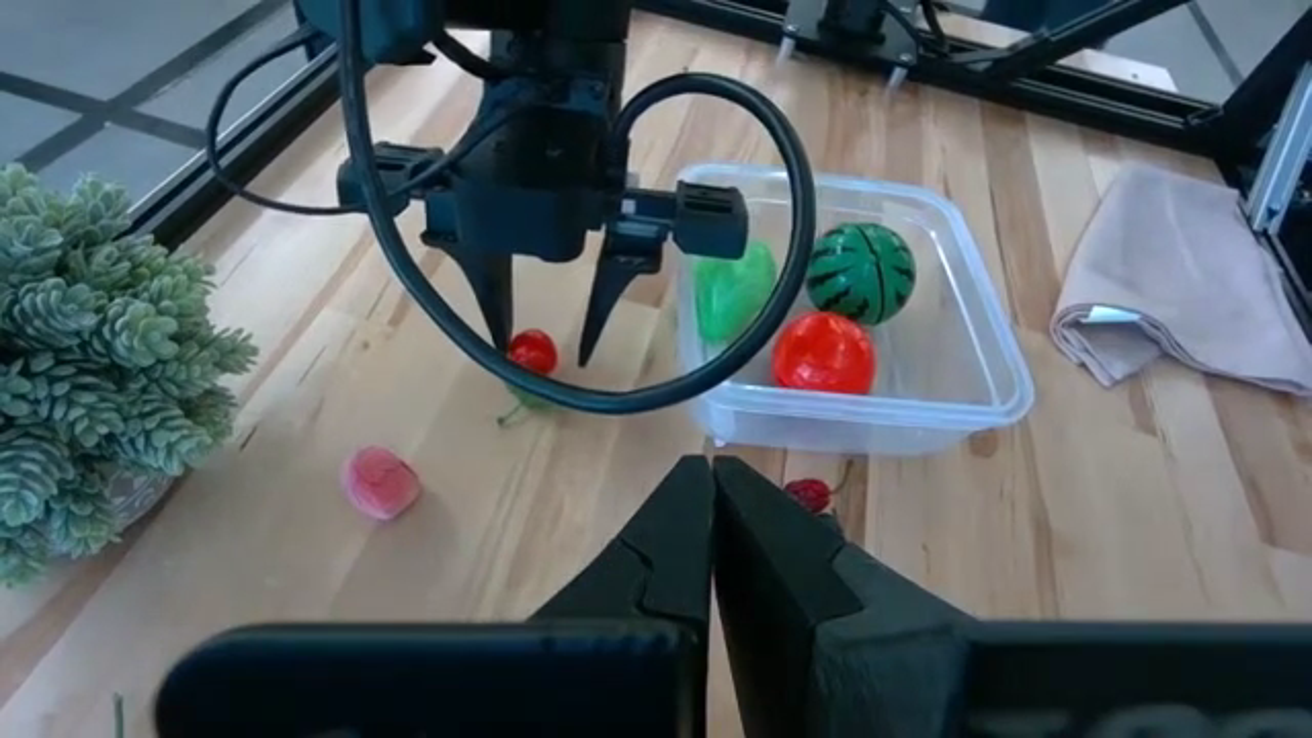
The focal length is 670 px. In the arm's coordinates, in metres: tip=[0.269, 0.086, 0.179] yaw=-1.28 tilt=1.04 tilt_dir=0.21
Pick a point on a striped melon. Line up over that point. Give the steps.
Striped melon: at (859, 271)
Spot straight below the gripper: (623, 737)
Gap right in the picture ≈ 0.110 m
Gap up in the picture ≈ 0.207 m
Picture right, in the arm's axes = (cos(yaw), sin(yaw)) = (cos(-1.28), sin(-1.28)) = (0.287, -0.958)
Picture up, in the arm's axes = (-sin(yaw), cos(yaw)) = (0.958, 0.287)
Move = gap right × picture right + gap up × picture up = 0.110 × (0.287, -0.958) + 0.207 × (0.958, 0.287) = (0.230, -0.046) m
Target = tip + move = (0.269, 0.086) + (0.230, -0.046) = (0.499, 0.040) m
Length of the move = √(0.230² + (-0.046)²) = 0.235 m
Lined up before moving (within 0.02 m)? 0.235 ≥ 0.02, so no
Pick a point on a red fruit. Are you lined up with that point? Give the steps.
Red fruit: at (825, 355)
Spot straight below the gripper: (623, 737)
Gap right in the picture ≈ 0.091 m
Gap up in the picture ≈ 0.166 m
Picture right, in the arm's axes = (cos(yaw), sin(yaw)) = (cos(-1.28), sin(-1.28)) = (0.287, -0.958)
Picture up, in the arm's axes = (-sin(yaw), cos(yaw)) = (0.958, 0.287)
Move = gap right × picture right + gap up × picture up = 0.091 × (0.287, -0.958) + 0.166 × (0.958, 0.287) = (0.185, -0.040) m
Target = tip + move = (0.269, 0.086) + (0.185, -0.040) = (0.454, 0.046) m
Length of the move = √(0.185² + (-0.040)²) = 0.189 m
Lined up (within 0.02 m)? 0.189 ≥ 0.02, so no
